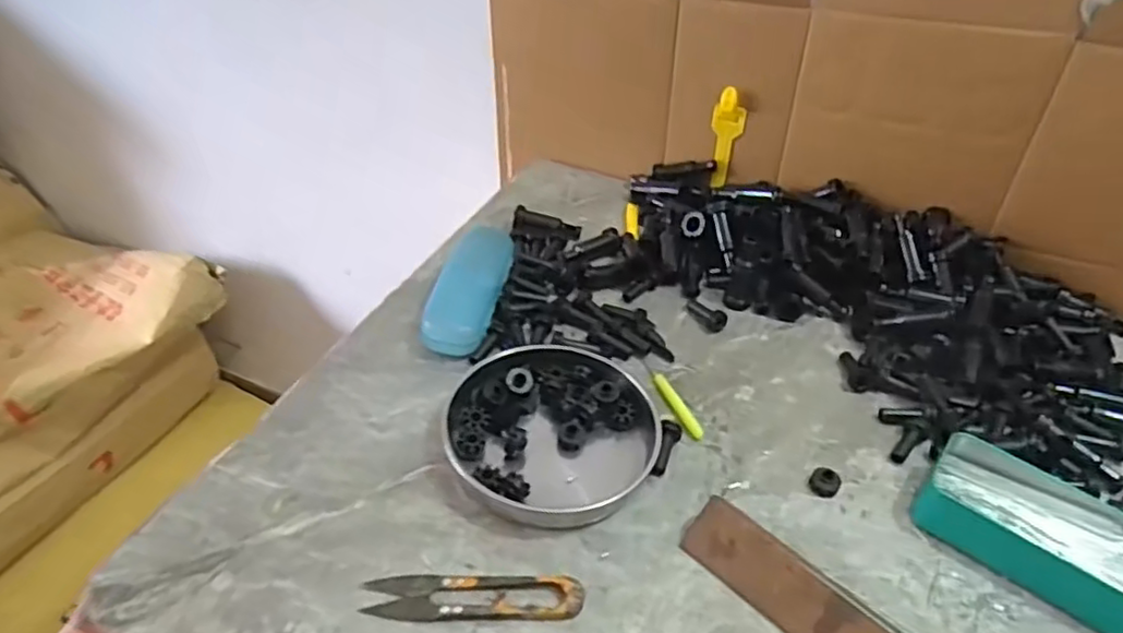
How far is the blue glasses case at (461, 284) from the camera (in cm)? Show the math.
Opposite edges: (491, 227), (443, 355)
Real size ≈ 11.3 cm
Size in the image = √((491 − 443)² + (355 − 227)²) = 137 px
Focal length ≈ 700 px
Distance = focal length × real size ÷ size in the image = 700 × 11.3 ÷ 137 = 57.7 cm
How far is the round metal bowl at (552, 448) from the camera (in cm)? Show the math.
Opposite edges: (442, 436), (663, 436)
Real size ≈ 14.7 cm
Size in the image = 663 − 442 = 221 px
Distance = focal length × real size ÷ size in the image = 700 × 14.7 ÷ 221 = 46.6 cm
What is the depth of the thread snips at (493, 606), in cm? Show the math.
Opposite edges: (361, 608), (583, 606)
Real size ≈ 12.1 cm
Size in the image = √((583 − 361)² + (608 − 606)²) = 222 px
Distance = focal length × real size ÷ size in the image = 700 × 12.1 ÷ 222 = 38.2 cm
